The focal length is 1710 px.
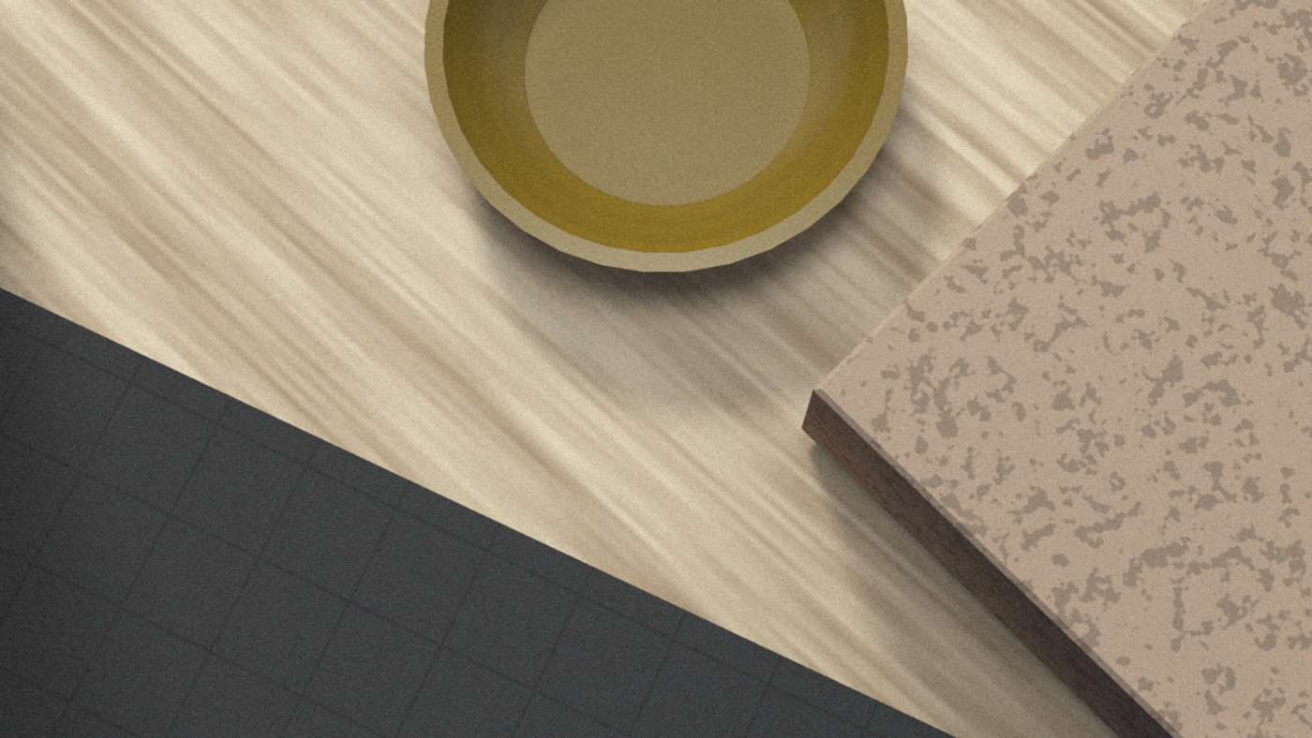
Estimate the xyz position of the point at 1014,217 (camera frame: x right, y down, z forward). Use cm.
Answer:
(5.1, -2.2, 24.4)

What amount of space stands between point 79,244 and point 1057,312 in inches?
6.24

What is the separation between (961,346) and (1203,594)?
47 millimetres

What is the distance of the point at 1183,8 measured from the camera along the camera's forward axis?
0.939 ft

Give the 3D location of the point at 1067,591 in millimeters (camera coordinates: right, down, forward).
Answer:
(56, 30, 233)

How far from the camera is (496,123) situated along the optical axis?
0.905 ft

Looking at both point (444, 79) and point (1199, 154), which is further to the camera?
point (444, 79)

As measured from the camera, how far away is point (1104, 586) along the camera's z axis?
0.763ft

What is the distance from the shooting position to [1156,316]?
0.241 metres

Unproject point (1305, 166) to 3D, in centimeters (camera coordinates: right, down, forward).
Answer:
(9.3, -2.9, 24.5)

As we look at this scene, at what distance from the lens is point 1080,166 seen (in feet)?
0.807

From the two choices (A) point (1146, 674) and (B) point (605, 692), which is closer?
(A) point (1146, 674)

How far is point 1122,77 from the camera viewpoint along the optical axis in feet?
0.931

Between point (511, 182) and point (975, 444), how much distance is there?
3.33 inches

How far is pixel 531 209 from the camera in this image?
0.871 feet

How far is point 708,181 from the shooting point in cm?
27.8

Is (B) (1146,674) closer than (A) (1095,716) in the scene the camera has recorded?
Yes

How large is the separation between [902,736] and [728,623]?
1.24 inches

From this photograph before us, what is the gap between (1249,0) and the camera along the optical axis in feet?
0.822

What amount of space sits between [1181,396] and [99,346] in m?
0.168
